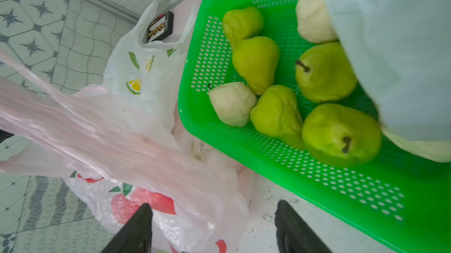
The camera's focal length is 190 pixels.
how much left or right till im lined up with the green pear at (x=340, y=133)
right by 11.5 cm

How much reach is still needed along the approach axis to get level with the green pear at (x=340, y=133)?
7.9 cm

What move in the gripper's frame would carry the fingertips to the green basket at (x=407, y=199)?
right by 17.8 cm, down by 5.9 cm, forward by 5.6 cm

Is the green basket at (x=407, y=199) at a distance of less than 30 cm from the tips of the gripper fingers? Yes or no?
yes

